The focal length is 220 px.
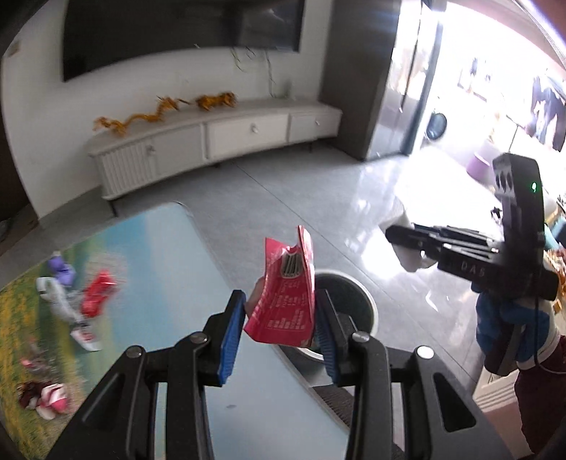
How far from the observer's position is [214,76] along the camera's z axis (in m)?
1.123

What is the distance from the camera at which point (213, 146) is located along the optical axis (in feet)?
3.857

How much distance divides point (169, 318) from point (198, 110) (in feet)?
4.134

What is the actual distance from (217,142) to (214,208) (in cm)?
39.7

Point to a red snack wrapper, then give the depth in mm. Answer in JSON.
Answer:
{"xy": [284, 301], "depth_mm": 115}

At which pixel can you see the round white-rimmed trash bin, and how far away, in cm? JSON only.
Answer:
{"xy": [355, 294], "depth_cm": 55.4}

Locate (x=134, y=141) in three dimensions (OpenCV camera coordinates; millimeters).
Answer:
(-710, -435, 832)

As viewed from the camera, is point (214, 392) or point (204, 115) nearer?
point (214, 392)

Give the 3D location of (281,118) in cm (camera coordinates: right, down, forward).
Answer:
(-0.9, -74.3, 134.4)

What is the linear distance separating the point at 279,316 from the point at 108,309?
281mm

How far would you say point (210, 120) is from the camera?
105.2 cm

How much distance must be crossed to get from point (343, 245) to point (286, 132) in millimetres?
907

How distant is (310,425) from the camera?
16.9 cm

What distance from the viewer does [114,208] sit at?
3.157ft

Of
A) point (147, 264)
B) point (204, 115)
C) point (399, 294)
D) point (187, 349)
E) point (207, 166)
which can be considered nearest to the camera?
point (187, 349)

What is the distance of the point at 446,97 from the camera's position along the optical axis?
204.5cm

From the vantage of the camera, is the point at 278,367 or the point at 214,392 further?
the point at 278,367

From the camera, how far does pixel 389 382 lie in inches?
1.91

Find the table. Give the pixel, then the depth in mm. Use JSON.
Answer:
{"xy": [167, 255], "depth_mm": 312}

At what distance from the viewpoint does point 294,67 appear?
1.438m

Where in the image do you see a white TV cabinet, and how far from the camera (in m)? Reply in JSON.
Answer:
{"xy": [217, 143], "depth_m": 1.177}
